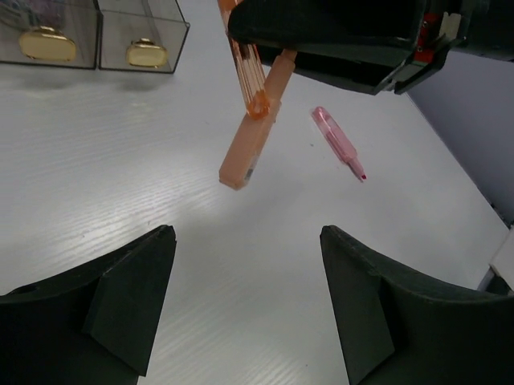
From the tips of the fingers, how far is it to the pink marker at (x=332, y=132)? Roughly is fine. Approximately 12 inches
